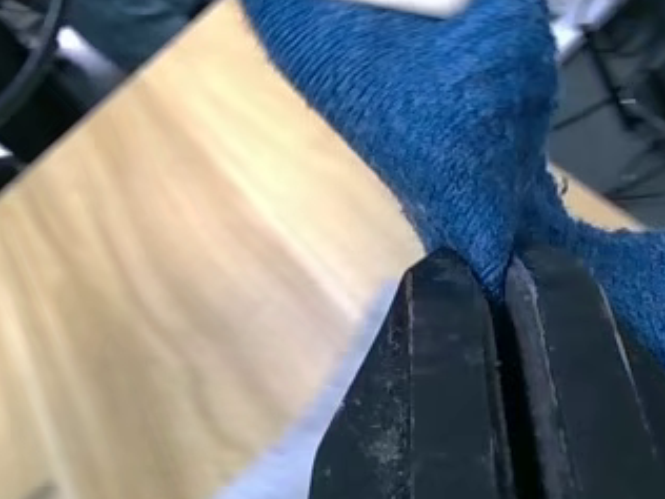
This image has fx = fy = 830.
For the surface at column 177, row 95 and the surface at column 194, row 230, how much farther from the camera is the first? (in cm) Answer in a sentence.
=> The range offset of the surface at column 177, row 95 beyond the surface at column 194, row 230 is 7.9cm.
If I'm looking through this camera, how far away is the surface at column 139, row 156? (in cm) Answer in a sentence.
=> From the lens, the surface at column 139, row 156 is about 47.9cm away.
how far apart the surface at column 139, row 156 and the surface at column 43, row 388
(in cm) Answer in a sentence.
=> Taking depth into account, the surface at column 139, row 156 and the surface at column 43, row 388 are 13.9cm apart.
Estimate depth: the surface at column 392, row 485. (in cm) Answer in a sentence.
=> The depth of the surface at column 392, row 485 is 6.4cm.
How far are the surface at column 194, row 230 and the surface at column 392, row 485 from each other? (in cm) Answer in a sentence.
=> The direct distance between the surface at column 194, row 230 and the surface at column 392, row 485 works out to 36.1cm.
Less than 20cm between the lens and the surface at column 43, row 388?
=> no
